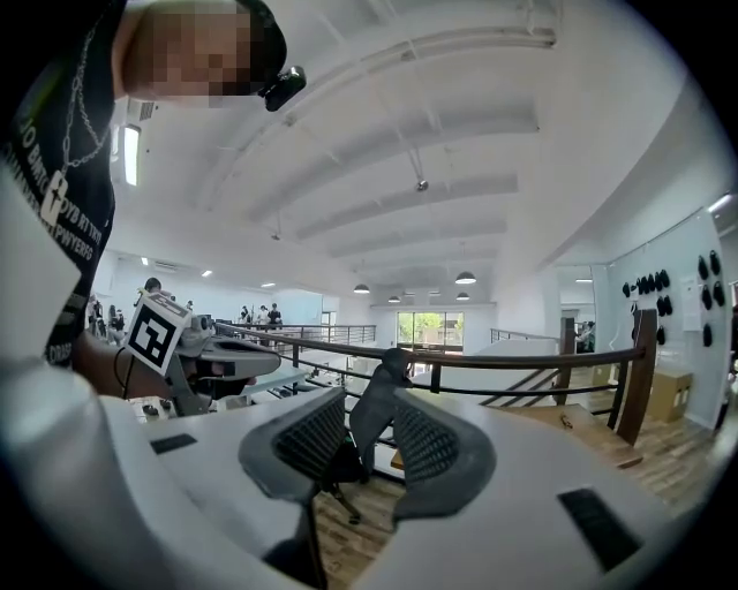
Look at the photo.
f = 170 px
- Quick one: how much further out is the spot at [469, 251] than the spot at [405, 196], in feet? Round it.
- 5 feet
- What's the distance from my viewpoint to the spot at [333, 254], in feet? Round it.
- 15 feet
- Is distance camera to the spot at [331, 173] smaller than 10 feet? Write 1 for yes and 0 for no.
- 1
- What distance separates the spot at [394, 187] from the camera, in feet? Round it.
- 8 feet
